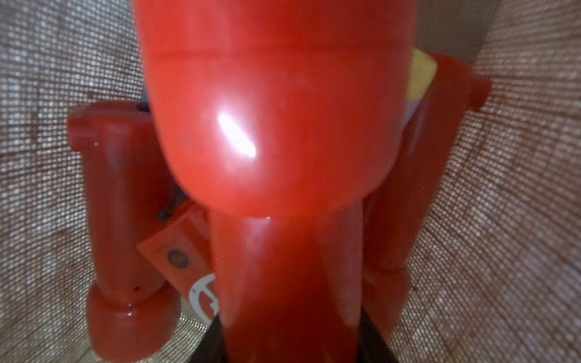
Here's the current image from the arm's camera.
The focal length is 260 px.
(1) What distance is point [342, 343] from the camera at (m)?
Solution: 0.068 m.
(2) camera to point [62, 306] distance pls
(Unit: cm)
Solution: 12.3 cm.
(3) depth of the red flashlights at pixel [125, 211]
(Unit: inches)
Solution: 3.9 in.
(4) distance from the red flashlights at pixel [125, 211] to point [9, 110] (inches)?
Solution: 1.9 in.
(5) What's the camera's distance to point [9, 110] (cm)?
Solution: 8.6 cm.
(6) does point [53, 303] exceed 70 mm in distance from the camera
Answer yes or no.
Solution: Yes.
